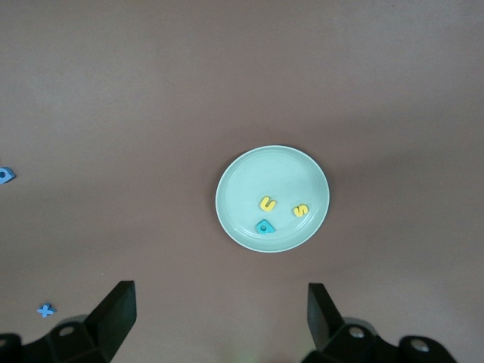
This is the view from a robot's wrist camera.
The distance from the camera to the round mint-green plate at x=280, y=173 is 514 millimeters.
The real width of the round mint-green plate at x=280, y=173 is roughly 197 millimeters.
